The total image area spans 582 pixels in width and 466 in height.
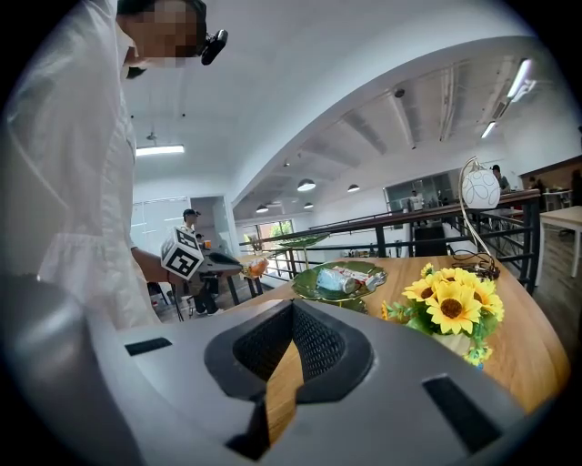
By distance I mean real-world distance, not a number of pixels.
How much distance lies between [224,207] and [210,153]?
155.9cm

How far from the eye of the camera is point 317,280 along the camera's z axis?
0.300m

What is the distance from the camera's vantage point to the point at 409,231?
3608 mm

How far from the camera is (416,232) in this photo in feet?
11.414

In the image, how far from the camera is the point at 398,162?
13.340ft

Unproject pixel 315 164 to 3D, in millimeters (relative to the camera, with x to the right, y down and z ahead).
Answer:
(864, -2503, 4659)

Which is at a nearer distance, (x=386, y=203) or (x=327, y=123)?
(x=327, y=123)

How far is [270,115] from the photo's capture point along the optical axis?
1830mm

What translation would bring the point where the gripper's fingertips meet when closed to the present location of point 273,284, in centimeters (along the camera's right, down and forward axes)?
(-35.0, 96.4, 253.2)

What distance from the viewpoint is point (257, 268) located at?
0.375 m

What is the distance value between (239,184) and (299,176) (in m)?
2.878

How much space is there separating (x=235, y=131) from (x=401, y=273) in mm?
3873

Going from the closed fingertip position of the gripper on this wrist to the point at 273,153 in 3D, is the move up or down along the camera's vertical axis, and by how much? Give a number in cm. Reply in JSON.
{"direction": "up", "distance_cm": 125.1}

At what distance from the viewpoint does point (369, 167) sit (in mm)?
4880

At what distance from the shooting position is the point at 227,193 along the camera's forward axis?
3.438 metres

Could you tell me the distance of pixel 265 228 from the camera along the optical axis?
5.997 meters

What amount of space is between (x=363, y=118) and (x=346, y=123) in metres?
0.488

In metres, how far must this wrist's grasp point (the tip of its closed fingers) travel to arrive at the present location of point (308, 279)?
0.233

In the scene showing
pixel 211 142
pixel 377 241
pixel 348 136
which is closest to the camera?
pixel 377 241

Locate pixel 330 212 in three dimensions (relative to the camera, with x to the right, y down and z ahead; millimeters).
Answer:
(1879, -995, 6414)

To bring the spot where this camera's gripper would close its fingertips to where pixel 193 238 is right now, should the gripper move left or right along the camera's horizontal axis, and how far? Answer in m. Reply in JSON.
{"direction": "left", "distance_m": 0.223}

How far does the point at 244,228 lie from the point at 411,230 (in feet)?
19.920

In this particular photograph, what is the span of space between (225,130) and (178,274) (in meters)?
3.610

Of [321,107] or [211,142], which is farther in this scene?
[211,142]

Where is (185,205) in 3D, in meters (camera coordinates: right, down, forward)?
(-2.582, -0.690, 2.875)

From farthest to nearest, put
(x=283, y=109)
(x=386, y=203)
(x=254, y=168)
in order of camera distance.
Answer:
(x=386, y=203), (x=254, y=168), (x=283, y=109)

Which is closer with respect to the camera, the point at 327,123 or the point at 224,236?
the point at 327,123
